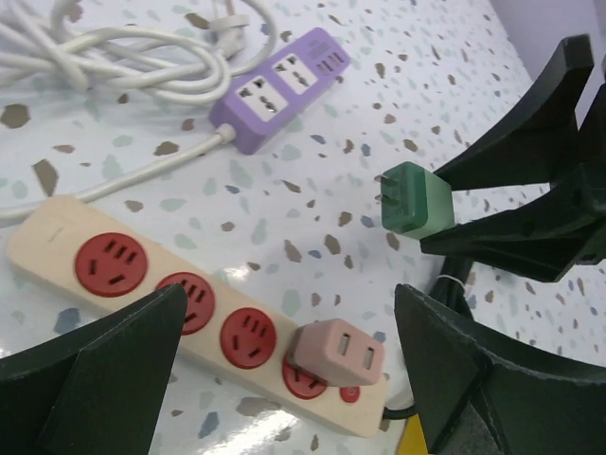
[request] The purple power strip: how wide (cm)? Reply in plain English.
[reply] Approximately 5.0 cm.
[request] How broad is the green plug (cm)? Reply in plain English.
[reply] That'd be about 4.9 cm.
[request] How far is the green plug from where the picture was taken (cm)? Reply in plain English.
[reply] Its depth is about 22.4 cm.
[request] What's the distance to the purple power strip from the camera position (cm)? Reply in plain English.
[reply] Estimated at 35.0 cm.
